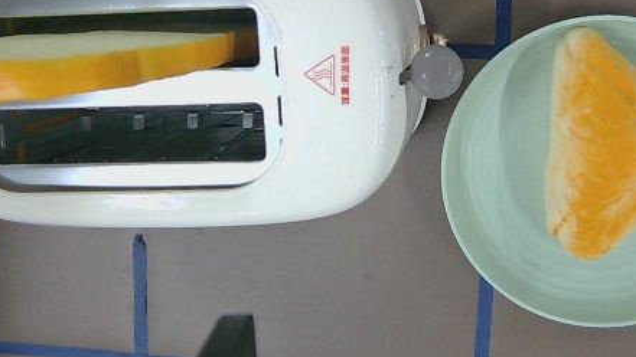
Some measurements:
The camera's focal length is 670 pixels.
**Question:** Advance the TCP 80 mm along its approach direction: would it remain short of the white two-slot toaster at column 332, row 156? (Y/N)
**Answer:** Y

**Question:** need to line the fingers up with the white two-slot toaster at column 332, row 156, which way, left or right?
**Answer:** left

